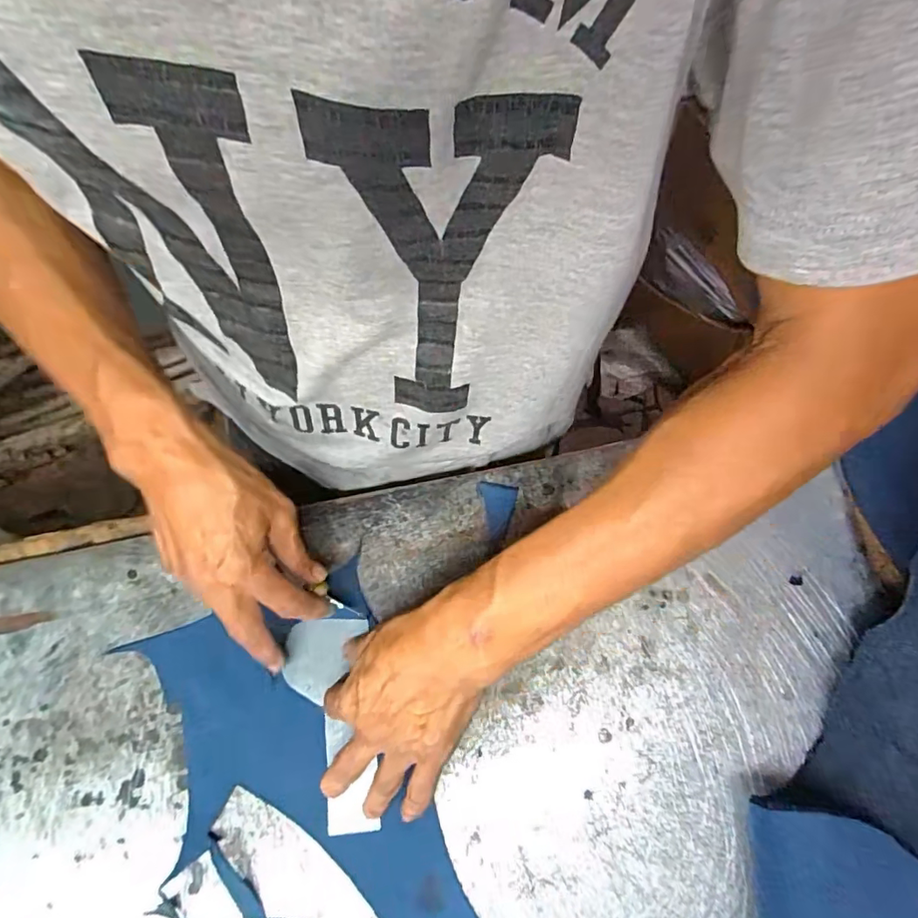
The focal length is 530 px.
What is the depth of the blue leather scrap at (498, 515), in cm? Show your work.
Opposite edges: (498, 483), (498, 543)
Physical size ≈ 4.8 cm
Size in pixels = 543 − 483 = 60 px
Distance = focal length × physical size ÷ size in pixels = 530 × 4.8 ÷ 60 = 42.4 cm
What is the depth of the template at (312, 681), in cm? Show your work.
Opposite edges: (321, 618), (336, 837)
Physical size ≈ 15.6 cm
Size in pixels = √((336 − 321)² + (837 − 618)²) = 220 px
Distance = focal length × physical size ÷ size in pixels = 530 × 15.6 ÷ 220 = 37.6 cm
